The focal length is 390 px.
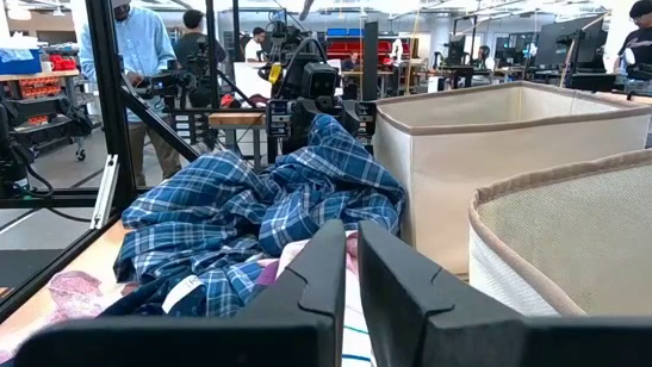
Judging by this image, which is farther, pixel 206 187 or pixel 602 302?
pixel 206 187

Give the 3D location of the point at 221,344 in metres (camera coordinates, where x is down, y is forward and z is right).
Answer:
(0.014, 0.033, -0.009)

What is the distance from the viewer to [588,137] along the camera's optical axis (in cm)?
46.4

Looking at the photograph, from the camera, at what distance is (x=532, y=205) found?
247mm

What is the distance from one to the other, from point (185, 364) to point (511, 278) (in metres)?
0.179

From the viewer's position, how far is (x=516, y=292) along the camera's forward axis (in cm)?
18.0

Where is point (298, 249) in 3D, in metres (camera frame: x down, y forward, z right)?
(0.064, 0.376, -0.027)

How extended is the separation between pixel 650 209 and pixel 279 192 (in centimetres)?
38.5

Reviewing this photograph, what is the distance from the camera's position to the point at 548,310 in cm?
15.9

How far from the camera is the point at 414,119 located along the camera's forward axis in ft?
2.336

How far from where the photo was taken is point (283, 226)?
0.458m

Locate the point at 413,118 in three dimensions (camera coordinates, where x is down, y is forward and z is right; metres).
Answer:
(-0.120, 0.711, 0.159)

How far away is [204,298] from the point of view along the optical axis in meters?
0.358

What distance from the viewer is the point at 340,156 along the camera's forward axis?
50.6 cm

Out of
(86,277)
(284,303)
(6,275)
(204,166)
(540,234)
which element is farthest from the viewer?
(6,275)

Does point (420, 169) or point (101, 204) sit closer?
point (420, 169)

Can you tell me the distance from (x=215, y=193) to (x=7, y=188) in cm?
53.4

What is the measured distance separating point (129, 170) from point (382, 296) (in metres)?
0.778

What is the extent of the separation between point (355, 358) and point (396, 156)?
28.4cm

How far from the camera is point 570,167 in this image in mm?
253

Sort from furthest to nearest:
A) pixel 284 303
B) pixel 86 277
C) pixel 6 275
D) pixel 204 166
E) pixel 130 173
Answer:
pixel 6 275 → pixel 130 173 → pixel 204 166 → pixel 86 277 → pixel 284 303

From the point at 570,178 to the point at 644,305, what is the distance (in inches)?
4.21
